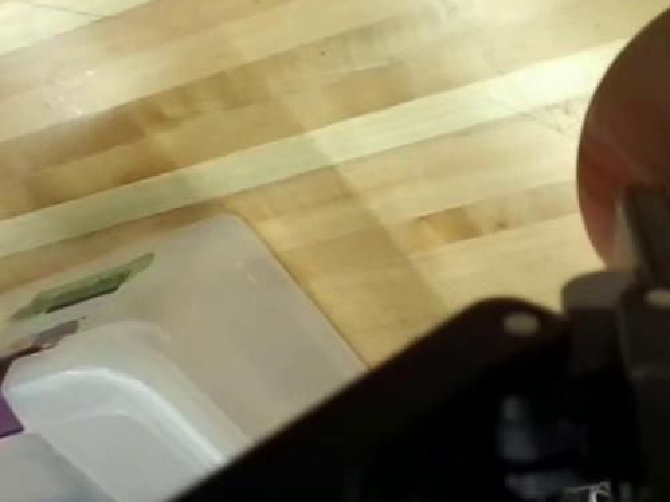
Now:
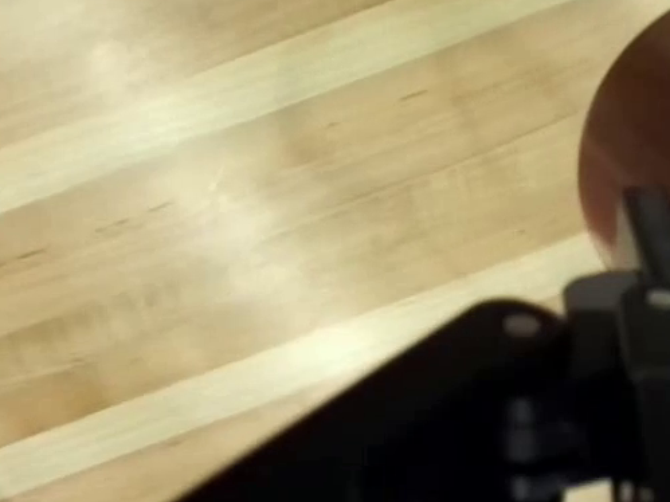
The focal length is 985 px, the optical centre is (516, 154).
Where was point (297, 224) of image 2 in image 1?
out of view
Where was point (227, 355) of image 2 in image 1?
[509, 65]
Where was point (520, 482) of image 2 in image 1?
on the gripper
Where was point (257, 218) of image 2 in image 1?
out of view
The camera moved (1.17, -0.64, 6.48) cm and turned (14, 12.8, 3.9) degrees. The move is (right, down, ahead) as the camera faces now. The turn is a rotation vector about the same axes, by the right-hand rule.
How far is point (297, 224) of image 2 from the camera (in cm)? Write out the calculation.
Same point in image 1: out of view, so can't triangulate
Depth ~ 43.3 cm
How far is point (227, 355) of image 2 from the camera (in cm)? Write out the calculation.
Same point in image 1: (509, 65)
Lens distortion: small
Corrected for the turn = (509, 65) rotated by (-14, -12.8, -3.9) degrees = (285, 317)
Disparity in x = 285 - 227 = 58 px
Pixels from centre = 285 - 516 = -231 px
Depth = (focal length * move right - pixels from centre * move ahead) / disparity = (985 * 1.17 - (-231) * 6.48) / 58 = (1152.45 - (-1496.88)) / 58 = 2649.33 / 58 = 45.7 cm
